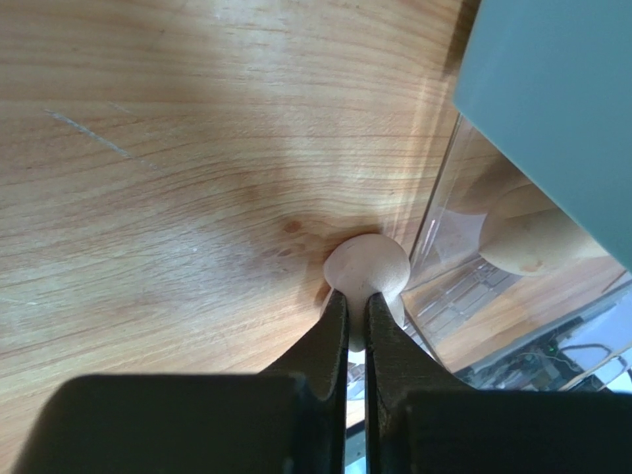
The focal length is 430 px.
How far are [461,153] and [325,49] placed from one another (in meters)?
0.069

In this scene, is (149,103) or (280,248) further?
(280,248)

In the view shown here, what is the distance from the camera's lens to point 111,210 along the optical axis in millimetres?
92

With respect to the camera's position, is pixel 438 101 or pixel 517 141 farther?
pixel 438 101

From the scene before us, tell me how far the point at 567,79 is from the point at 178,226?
0.287 ft

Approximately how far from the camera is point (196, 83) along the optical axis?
0.263 feet

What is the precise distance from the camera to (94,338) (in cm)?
12.0

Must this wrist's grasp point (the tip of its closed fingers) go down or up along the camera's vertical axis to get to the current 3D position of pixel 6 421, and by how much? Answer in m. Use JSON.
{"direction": "down", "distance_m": 0.032}

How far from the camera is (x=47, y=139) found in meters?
0.076

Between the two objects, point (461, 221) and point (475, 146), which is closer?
point (475, 146)

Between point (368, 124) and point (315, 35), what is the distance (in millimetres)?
30

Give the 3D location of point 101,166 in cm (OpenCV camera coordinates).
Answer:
(-4.0, -1.3, 8.4)

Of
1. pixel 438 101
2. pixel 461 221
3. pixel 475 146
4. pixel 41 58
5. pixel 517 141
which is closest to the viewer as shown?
pixel 41 58

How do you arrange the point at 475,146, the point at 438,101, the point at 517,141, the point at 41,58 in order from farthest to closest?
the point at 475,146, the point at 438,101, the point at 517,141, the point at 41,58

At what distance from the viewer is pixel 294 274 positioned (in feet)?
0.472

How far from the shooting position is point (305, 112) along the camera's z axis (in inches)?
3.77

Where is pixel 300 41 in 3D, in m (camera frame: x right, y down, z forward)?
(-0.003, -0.037, 0.083)

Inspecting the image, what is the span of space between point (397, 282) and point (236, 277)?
52 mm

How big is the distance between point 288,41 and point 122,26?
1.10 inches

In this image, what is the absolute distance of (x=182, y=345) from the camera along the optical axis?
0.473 ft

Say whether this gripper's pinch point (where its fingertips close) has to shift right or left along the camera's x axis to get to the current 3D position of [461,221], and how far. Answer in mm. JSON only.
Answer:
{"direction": "right", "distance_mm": 45}

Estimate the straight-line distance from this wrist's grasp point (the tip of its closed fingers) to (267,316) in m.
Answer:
0.034

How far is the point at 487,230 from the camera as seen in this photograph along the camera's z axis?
0.151 meters

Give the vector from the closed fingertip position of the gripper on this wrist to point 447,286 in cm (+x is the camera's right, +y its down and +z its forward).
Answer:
(5.4, 0.6, 7.0)

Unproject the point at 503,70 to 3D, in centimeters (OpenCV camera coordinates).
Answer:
(3.9, -3.5, 8.5)

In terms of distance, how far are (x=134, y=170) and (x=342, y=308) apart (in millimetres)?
64

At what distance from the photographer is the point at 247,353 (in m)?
0.171
